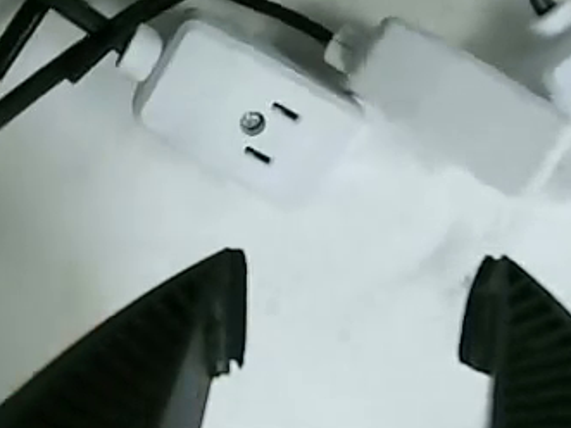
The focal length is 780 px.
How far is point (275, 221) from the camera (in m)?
0.205
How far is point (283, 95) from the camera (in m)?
0.175
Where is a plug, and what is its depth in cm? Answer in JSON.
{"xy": [271, 126], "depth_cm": 17.6}
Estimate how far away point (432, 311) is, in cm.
21.7
